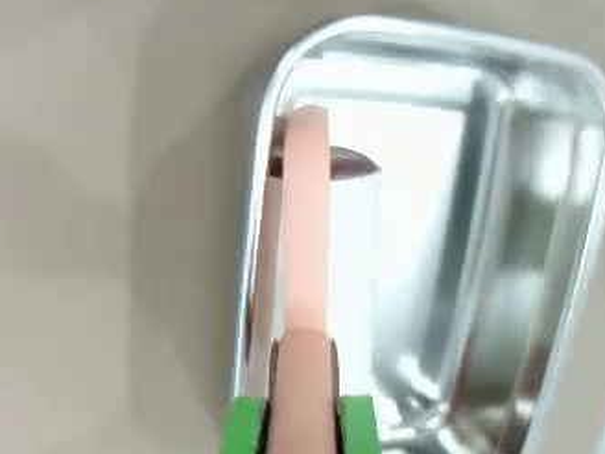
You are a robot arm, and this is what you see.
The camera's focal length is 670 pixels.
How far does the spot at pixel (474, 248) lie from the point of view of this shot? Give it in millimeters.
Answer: 277
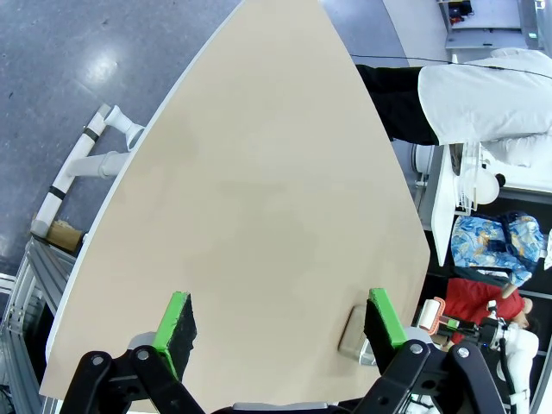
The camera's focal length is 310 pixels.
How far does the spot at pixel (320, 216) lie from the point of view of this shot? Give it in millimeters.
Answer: 470
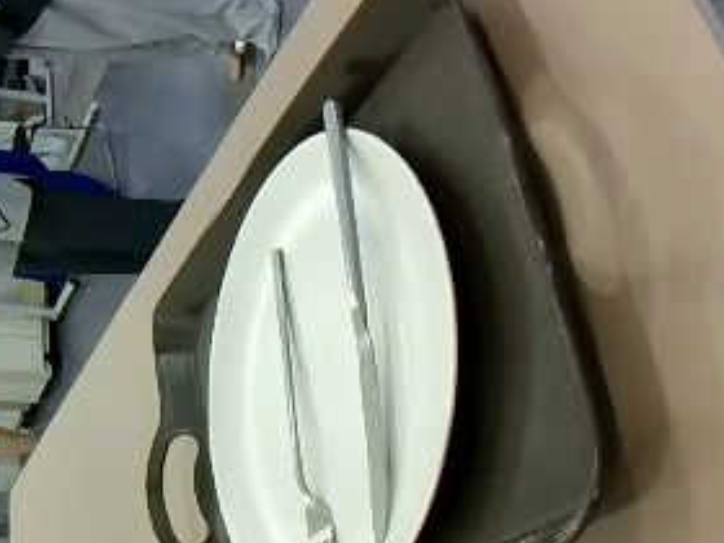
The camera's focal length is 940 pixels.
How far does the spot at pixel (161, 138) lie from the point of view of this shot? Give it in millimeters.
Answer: 3437
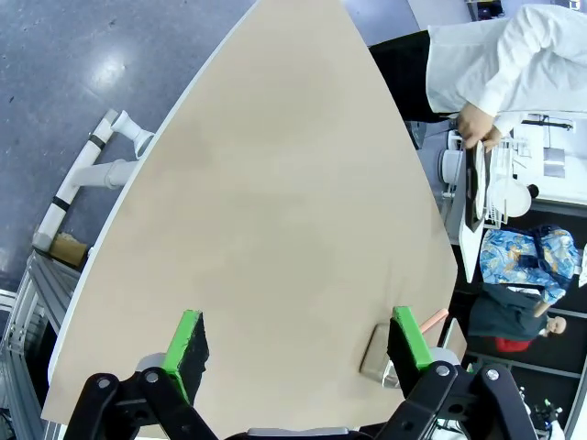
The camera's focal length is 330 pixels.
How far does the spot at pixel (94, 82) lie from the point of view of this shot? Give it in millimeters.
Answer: 860
